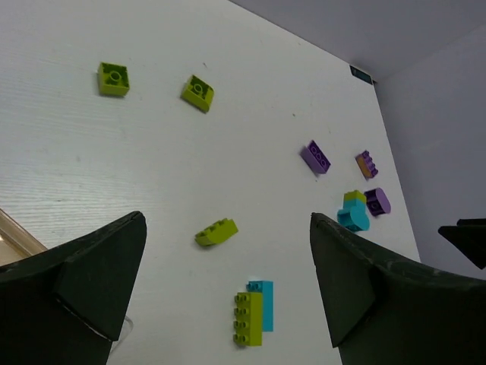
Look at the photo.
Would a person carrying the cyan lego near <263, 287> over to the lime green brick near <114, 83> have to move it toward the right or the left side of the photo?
left

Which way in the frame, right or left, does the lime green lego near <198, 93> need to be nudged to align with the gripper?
right

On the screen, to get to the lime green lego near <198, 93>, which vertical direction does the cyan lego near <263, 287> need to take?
up

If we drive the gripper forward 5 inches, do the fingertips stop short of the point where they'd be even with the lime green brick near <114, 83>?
yes

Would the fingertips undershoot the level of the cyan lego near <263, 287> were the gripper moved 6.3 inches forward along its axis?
no

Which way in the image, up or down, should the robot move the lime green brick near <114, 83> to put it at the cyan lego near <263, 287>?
down

